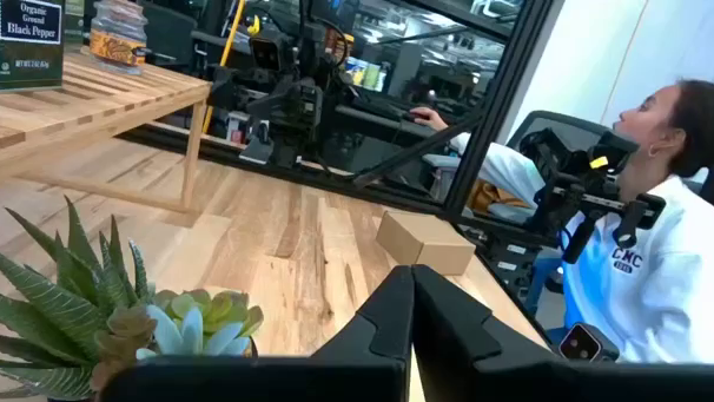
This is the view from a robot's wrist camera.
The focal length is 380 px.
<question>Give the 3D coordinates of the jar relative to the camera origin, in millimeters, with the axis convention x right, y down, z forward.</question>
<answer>[-209, -154, 318]</answer>
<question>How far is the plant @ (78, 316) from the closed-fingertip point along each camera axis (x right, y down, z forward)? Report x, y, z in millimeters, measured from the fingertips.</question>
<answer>[-141, 26, 63]</answer>
